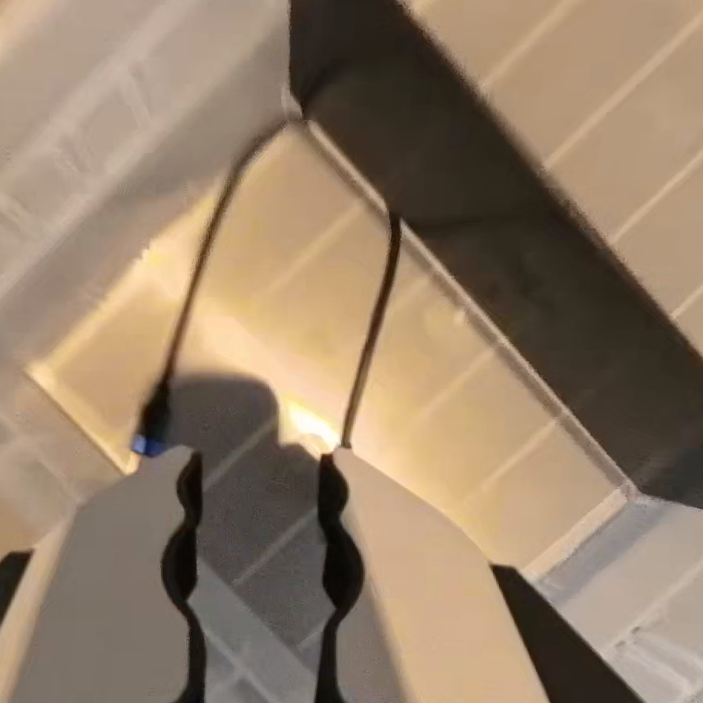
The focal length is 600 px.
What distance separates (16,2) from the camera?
121 mm

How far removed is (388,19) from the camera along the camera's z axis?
0.157m

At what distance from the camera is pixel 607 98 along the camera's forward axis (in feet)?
0.812

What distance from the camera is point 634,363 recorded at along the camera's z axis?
171 millimetres

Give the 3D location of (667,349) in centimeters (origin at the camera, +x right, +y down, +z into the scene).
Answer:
(7.1, 0.4, 15.7)

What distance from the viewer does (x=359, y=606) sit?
0.265 feet

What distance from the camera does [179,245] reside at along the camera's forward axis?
0.723ft

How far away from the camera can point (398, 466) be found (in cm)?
21.9

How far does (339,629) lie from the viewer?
0.076m

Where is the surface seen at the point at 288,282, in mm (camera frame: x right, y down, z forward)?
(-25, -20, 223)

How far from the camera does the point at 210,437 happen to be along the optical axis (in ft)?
0.691

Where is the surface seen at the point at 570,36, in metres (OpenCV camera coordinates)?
(0.069, -0.098, 0.249)

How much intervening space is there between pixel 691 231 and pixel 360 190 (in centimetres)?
11.5
